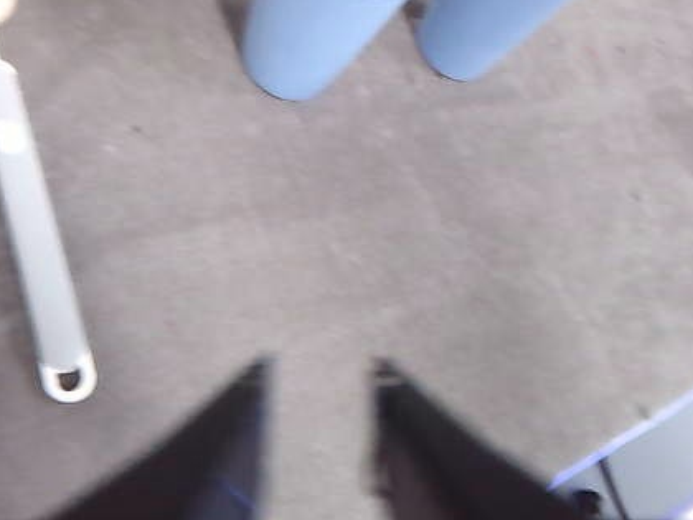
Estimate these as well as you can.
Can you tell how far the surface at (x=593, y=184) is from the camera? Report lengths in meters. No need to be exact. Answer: That's 0.53 m.
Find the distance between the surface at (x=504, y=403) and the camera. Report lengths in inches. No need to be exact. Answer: 16 in.
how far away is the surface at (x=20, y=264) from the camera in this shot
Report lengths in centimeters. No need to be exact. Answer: Somewhere near 32 cm.
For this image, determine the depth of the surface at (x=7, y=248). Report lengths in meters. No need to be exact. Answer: I'd estimate 0.33 m.
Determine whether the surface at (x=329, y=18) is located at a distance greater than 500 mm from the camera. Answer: no
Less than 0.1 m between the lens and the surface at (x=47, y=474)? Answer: no
